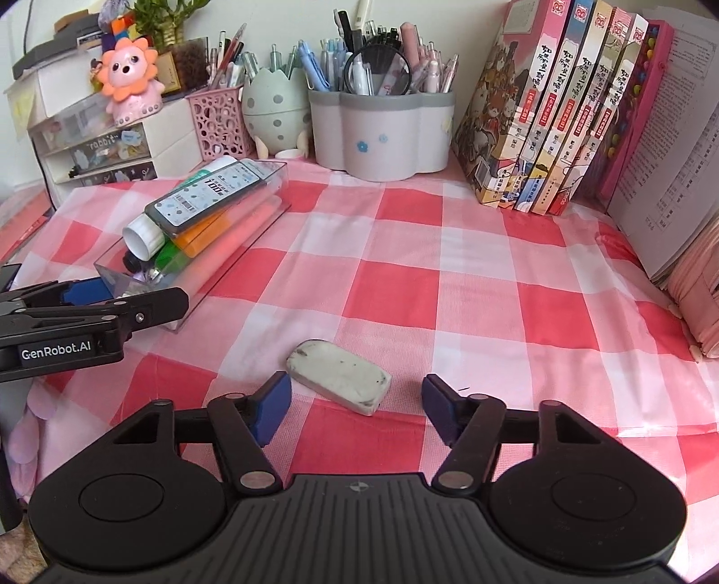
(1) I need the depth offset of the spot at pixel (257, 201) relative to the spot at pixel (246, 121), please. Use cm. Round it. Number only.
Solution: -9
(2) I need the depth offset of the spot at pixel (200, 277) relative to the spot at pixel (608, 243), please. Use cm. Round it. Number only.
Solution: -3
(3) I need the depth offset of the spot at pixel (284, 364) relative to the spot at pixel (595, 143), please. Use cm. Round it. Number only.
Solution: -4
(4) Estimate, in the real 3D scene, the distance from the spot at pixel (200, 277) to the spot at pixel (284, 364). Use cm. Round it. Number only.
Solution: 9
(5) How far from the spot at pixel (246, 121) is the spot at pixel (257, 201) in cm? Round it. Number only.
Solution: 17
